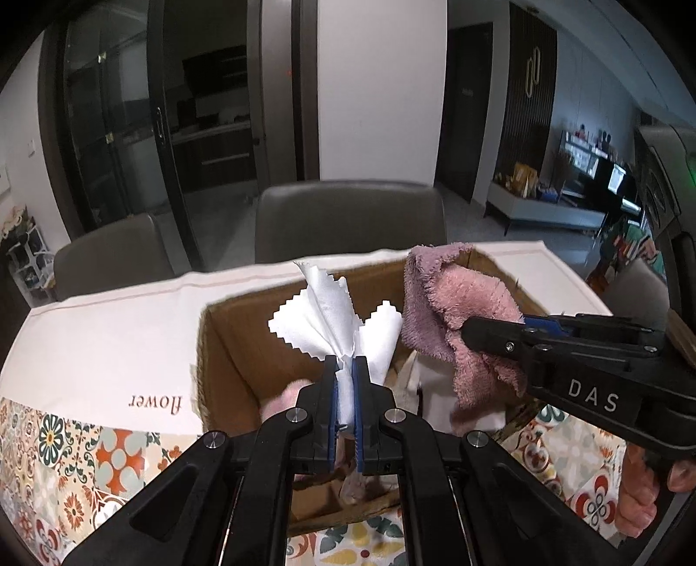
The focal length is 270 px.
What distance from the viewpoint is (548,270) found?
1.512 feet

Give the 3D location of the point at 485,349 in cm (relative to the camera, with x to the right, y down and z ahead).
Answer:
(6.8, 2.6, 11.5)

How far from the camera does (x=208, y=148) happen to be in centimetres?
241.6

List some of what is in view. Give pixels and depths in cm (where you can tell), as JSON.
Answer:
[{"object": "white runner", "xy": [108, 340]}, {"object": "towel", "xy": [452, 317], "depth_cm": 13.7}, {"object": "open cardboard box", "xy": [226, 348], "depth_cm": 19.0}]

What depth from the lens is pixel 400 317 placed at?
145mm

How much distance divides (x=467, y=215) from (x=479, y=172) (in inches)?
19.58

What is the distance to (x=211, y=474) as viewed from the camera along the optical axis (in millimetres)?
53

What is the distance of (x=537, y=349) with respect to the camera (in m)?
0.07

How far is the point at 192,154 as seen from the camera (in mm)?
2409

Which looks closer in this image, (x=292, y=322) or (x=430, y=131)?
(x=292, y=322)

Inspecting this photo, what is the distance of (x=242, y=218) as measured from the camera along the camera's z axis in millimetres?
2156

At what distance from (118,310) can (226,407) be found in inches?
16.22

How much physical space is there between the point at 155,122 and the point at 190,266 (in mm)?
888

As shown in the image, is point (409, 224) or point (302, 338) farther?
point (409, 224)

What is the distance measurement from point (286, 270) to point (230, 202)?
2.47m

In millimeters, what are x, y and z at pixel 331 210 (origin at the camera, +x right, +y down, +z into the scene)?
(-25, -158, 476)

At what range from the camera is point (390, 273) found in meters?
0.20

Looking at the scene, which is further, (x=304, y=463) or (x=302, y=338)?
(x=302, y=338)
